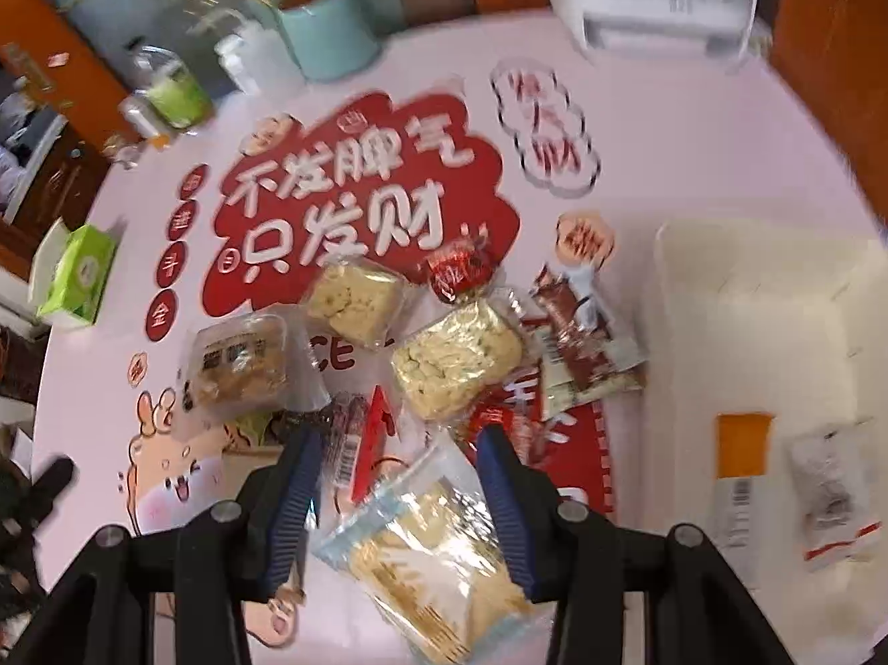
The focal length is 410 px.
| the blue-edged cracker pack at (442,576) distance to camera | 221 mm |
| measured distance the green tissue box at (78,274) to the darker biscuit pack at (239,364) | 359 mm |
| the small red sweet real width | 56 mm |
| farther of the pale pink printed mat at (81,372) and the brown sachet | the pale pink printed mat |
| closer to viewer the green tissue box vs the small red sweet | the small red sweet |
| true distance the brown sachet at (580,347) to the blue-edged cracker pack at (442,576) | 173 mm |
